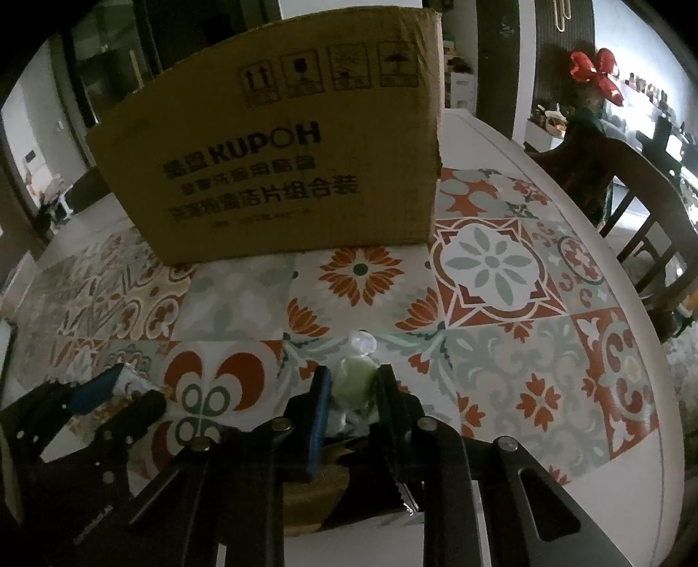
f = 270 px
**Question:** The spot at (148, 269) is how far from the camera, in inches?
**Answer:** 8.4 in

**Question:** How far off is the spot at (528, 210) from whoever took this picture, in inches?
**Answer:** 7.8 in

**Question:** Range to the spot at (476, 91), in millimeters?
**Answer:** 2204 mm

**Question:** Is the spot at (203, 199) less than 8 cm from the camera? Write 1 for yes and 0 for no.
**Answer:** 0

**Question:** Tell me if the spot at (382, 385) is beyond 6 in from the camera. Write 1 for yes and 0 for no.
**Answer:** 0

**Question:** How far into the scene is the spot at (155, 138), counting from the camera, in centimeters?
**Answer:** 10.3 cm

